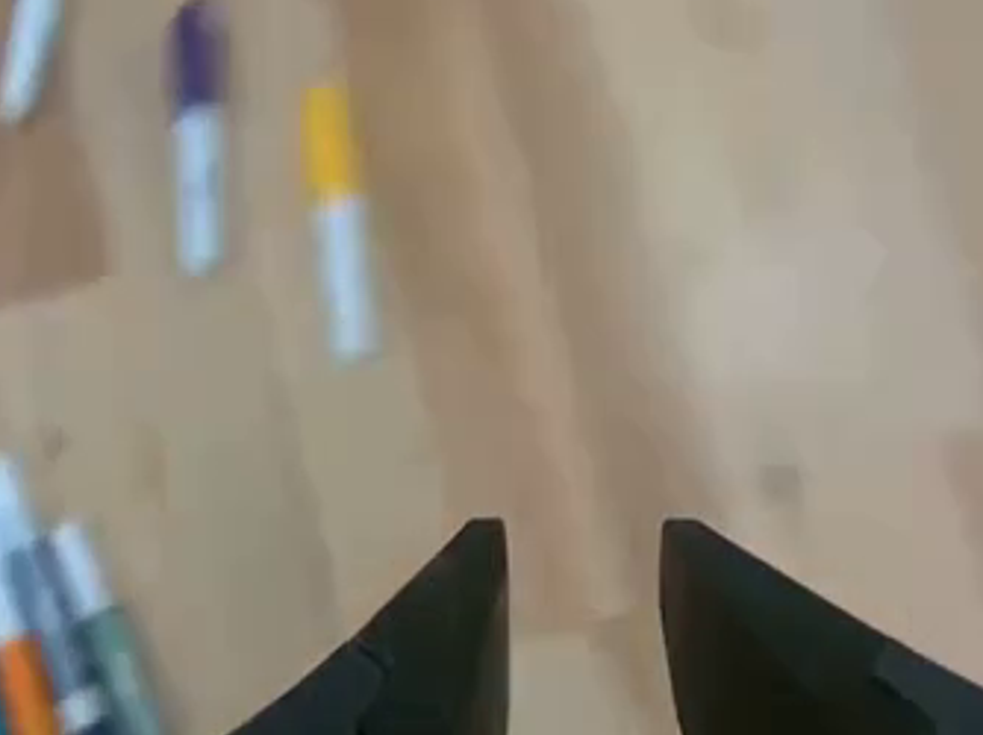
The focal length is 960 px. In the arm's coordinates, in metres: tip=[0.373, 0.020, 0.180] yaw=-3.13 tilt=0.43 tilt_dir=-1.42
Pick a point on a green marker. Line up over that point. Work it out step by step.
Green marker: pixel (107, 633)
Where the gripper would land: (565, 491)
Error right in the image ≈ -0.143 m
Error up in the image ≈ -0.045 m
Image right, in the arm's axes = (cos(yaw), sin(yaw)) = (cos(-3.13), sin(-3.13)) = (-1.000, -0.012)
Image up, in the arm's axes = (-sin(yaw), cos(yaw)) = (0.012, -1.000)
Move = error right × image right + error up × image up = -0.143 × (-1.000, -0.012) + (-0.045) × (0.012, -1.000) = (0.142, 0.047) m
Goal = tip + move = (0.373, 0.020) + (0.142, 0.047) = (0.515, 0.067) m
Distance to move = √(0.142² + 0.047²) = 0.150 m
Lined up before moving (within 0.02 m)? 0.150 ≥ 0.02, so no
